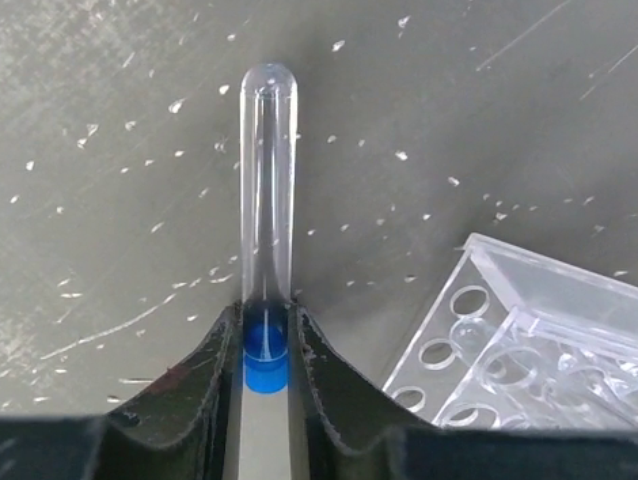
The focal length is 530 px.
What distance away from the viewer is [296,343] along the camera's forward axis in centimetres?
11.0

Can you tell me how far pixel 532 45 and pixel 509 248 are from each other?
0.051 metres

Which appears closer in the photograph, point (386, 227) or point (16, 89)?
point (16, 89)

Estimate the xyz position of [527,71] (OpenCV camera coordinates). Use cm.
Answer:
(4.8, -3.9, 12.7)

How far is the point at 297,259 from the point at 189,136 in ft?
0.141

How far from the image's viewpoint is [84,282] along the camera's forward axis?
0.139 metres

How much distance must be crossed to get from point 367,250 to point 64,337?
0.292 feet

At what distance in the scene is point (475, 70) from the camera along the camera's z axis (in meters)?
0.125

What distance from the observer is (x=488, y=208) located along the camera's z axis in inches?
5.61

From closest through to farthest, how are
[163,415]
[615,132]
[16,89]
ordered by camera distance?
[163,415] < [16,89] < [615,132]

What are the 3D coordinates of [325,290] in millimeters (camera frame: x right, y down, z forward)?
(1, 14, 149)

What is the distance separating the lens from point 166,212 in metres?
0.132

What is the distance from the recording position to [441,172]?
5.36 inches

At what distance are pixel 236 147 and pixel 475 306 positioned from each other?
0.079 meters

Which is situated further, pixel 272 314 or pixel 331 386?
pixel 272 314

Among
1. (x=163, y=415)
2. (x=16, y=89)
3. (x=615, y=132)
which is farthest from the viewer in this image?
(x=615, y=132)

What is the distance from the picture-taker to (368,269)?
14.7 centimetres

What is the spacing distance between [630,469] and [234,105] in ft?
0.349

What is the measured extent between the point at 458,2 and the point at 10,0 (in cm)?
9.5

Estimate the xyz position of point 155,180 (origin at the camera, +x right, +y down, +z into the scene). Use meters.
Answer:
(-0.040, -0.015, 0.128)

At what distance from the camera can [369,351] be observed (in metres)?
0.160

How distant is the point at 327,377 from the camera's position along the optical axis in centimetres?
9.2
